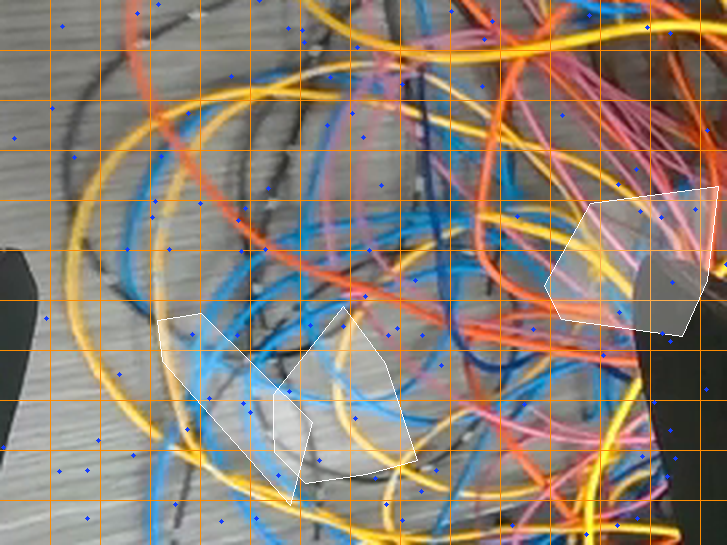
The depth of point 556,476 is 30.7 centimeters.
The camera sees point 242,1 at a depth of 23.3 centimeters.
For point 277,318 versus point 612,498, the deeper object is point 612,498.
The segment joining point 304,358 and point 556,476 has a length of 8.7 centimeters.
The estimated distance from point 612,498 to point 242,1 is 17.8 centimeters.
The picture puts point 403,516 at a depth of 29.4 centimeters.
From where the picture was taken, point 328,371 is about 26.6 centimeters away.
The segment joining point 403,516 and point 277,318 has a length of 7.1 centimeters.
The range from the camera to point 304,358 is 26.8 centimeters.
